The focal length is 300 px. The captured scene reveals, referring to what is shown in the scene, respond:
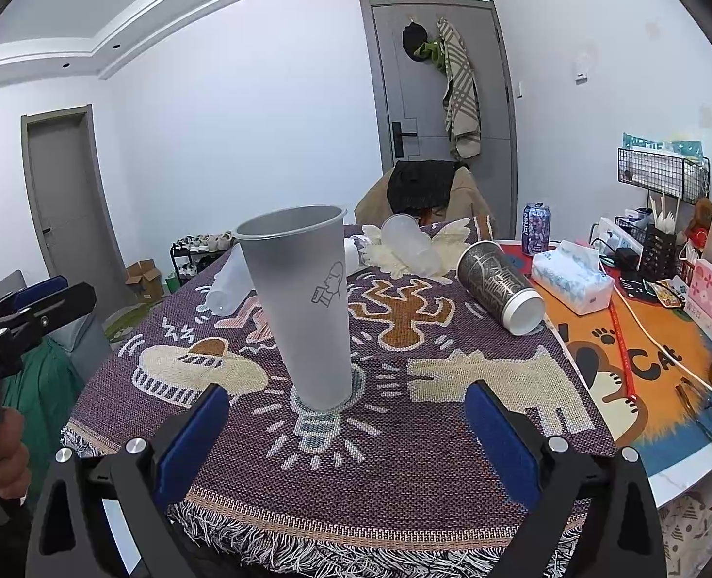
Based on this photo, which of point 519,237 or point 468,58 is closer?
point 468,58

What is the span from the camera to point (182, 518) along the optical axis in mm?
163

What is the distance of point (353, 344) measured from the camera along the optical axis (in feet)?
1.23

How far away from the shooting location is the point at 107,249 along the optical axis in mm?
2059

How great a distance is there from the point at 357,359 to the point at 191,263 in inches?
85.98

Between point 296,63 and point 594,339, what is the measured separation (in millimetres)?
2066

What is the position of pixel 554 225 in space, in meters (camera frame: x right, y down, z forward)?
(1.010, -0.331, 1.252)

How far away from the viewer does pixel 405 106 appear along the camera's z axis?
1.58m

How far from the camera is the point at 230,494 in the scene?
19.2cm

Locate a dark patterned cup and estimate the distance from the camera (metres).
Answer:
[501, 286], 0.349 metres

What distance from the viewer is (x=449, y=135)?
5.149 feet

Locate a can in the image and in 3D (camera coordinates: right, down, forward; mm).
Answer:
[536,230], at (387, -127, 547)

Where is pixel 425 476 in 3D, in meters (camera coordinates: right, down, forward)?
(0.058, 0.151, 0.202)

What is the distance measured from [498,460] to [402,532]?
14.5cm

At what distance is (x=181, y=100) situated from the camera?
5.312 ft

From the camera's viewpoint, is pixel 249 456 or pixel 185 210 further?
pixel 185 210

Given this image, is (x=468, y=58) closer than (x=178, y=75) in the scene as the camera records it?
Yes

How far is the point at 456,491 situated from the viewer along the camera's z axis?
0.607ft

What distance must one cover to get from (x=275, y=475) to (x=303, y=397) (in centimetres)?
8.5
